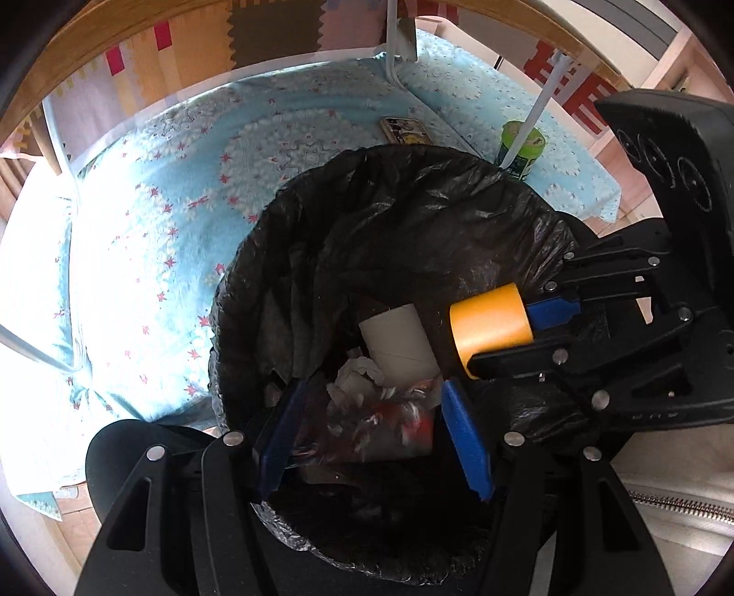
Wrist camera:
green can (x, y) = (523, 149)
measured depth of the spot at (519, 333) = 12cm
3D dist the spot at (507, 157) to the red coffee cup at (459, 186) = red coffee cup not found
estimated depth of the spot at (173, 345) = 23cm
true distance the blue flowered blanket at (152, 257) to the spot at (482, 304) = 33cm
